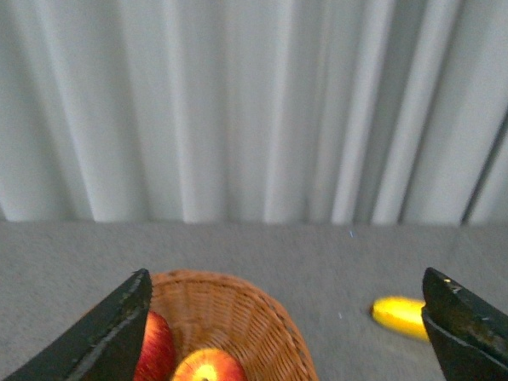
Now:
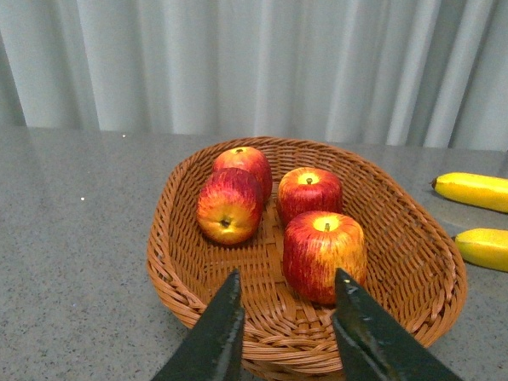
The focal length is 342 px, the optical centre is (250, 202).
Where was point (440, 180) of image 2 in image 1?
[376, 307]
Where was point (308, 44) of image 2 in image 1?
[237, 123]
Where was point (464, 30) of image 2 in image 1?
[405, 109]
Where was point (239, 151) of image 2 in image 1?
hidden
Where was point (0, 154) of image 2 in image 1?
out of view
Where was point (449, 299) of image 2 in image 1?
out of view
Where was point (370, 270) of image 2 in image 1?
out of view
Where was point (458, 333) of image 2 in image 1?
out of view
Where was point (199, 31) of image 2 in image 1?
[108, 117]
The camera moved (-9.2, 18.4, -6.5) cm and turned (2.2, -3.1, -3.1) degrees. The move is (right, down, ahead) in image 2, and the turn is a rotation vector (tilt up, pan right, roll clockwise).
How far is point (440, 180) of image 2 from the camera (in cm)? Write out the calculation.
Same point in image 1: (376, 307)
Lens distortion: small
Corrected for the turn = (376, 307) rotated by (-2.2, 3.1, 3.1) degrees = (393, 331)
Disparity in y = 331 - 180 = 151 px
Pixels from centre = 331 - 202 = 129 px
Depth = (focal length * move down - pixels from centre * move ahead) / disparity = (342 * 18.4 - 129 * (-6.5)) / 151 = (6292.8 - (-838.5)) / 151 = 7131.3 / 151 = 47.2 cm
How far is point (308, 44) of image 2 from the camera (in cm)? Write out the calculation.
Same point in image 1: (237, 123)
Lens distortion: small
Corrected for the turn = (237, 123) rotated by (-2.2, 3.1, 3.1) degrees = (259, 137)
Disparity in y = 137 - 44 = 93 px
Pixels from centre = 137 - 202 = -65 px
Depth = (focal length * move down - pixels from centre * move ahead) / disparity = (342 * 18.4 - (-65) * (-6.5)) / 93 = (6292.8 - 422.5) / 93 = 5870.3 / 93 = 63.1 cm
